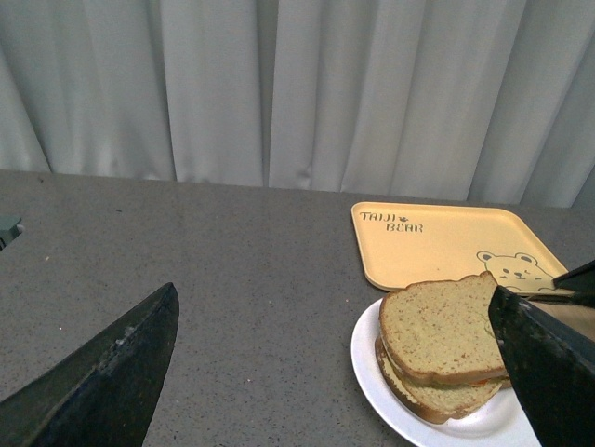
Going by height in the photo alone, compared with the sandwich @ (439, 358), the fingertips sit higher.
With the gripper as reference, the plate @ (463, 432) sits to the right.
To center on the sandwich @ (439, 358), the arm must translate right.
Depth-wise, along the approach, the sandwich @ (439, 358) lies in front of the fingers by 16.1cm.
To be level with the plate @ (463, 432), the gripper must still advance 12.1cm.
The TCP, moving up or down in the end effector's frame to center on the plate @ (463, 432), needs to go 26.1cm down.
